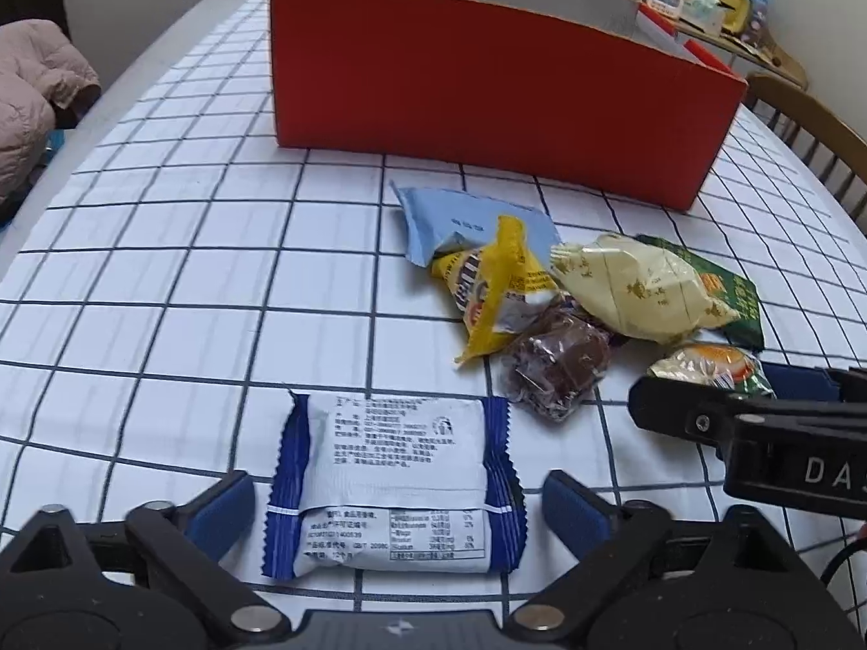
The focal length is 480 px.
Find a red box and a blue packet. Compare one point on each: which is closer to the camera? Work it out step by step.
Red box: pixel (505, 66), depth: about 21.9 cm
Blue packet: pixel (379, 482), depth: about 15.3 cm
Depths: 15.3 < 21.9
Closer to the camera: blue packet
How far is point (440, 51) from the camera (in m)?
0.216
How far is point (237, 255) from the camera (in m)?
0.222
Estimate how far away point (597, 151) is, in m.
0.256
